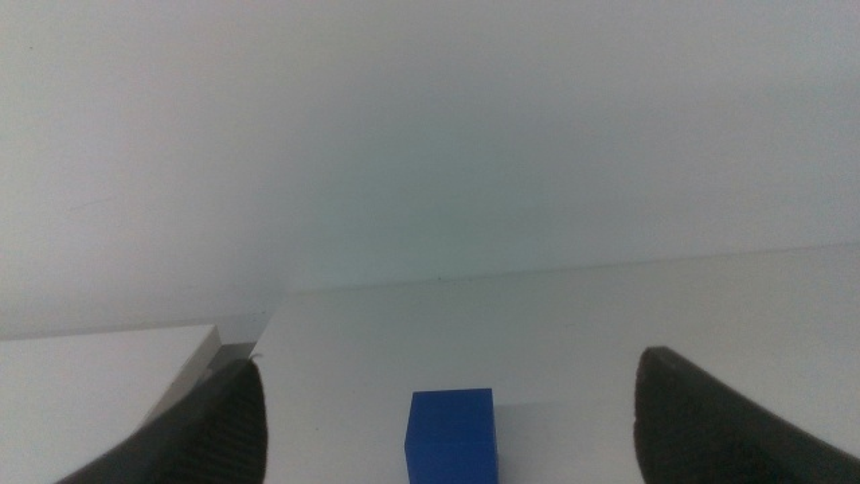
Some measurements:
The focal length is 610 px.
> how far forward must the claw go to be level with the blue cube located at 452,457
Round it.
0.17 meters
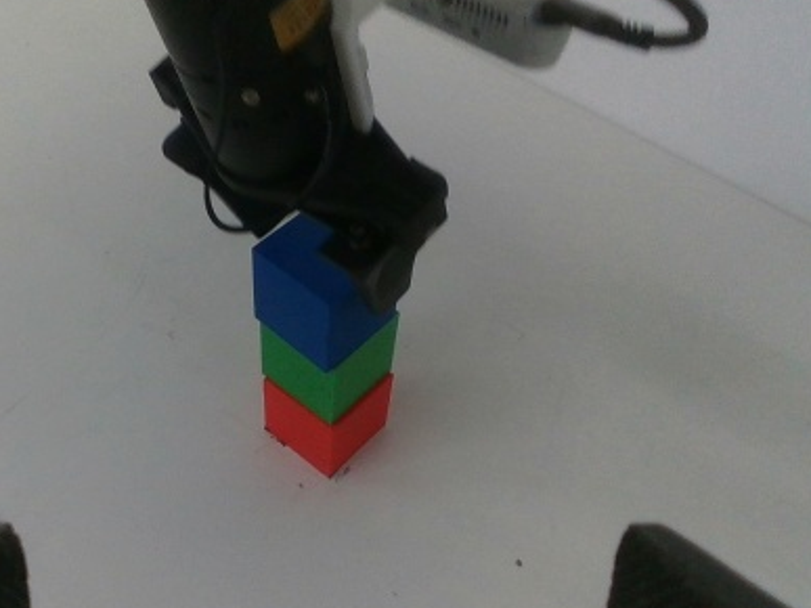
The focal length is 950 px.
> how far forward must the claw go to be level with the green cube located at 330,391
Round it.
0.33 meters
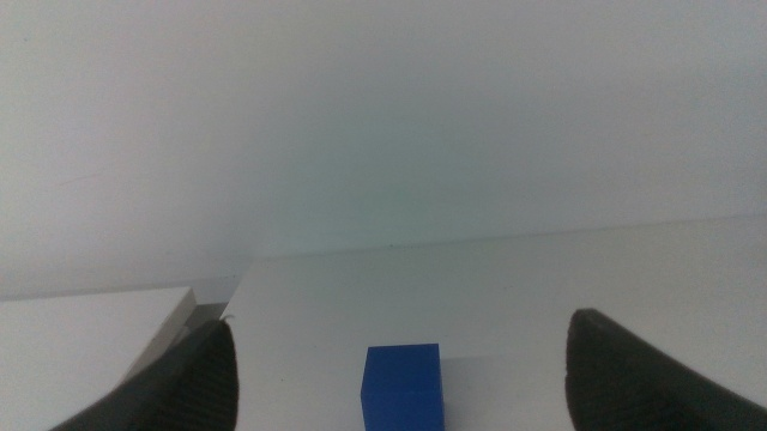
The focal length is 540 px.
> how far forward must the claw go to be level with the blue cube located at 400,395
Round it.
0.17 meters
